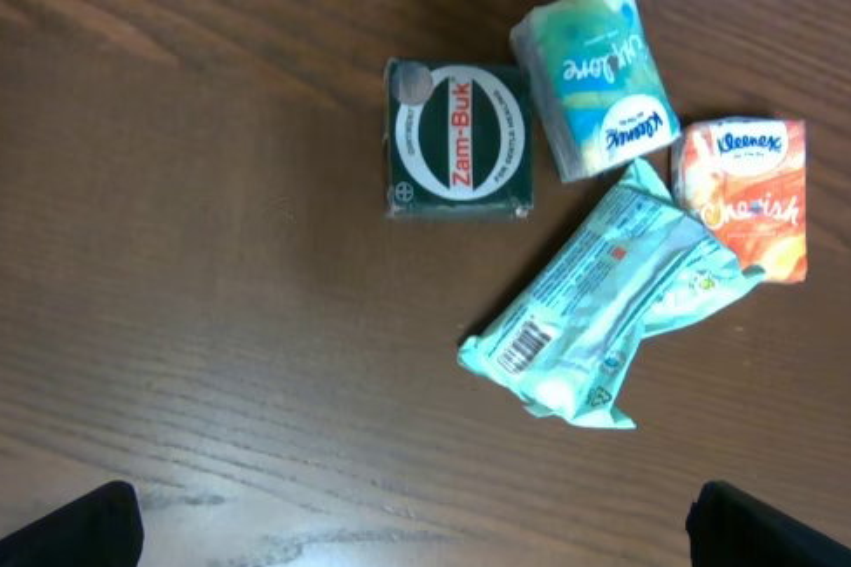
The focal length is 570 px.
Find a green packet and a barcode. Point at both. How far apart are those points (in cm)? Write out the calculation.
Green packet: at (642, 276), depth ≈ 24.1 cm
Barcode: at (534, 339), depth ≈ 24.4 cm
Gap across the image ≈ 5.3 cm
Depth gap = 24.4 - 24.1 = 0.3 cm
Distance = √(gap across the image² + depth gap²) = √(5.3² + 0.3²) = 5.3 cm
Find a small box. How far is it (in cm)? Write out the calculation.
Position in the image: (461, 103)
Edges: (459, 65), (459, 217)
Size in the image = 217 - 65 = 152 px
Real size ≈ 6.3 cm
Depth = focal length × real size / size in the image = 570 × 6.3 / 152 = 23.6 cm
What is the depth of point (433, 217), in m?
0.245
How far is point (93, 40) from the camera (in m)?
0.240
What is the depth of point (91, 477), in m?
0.245
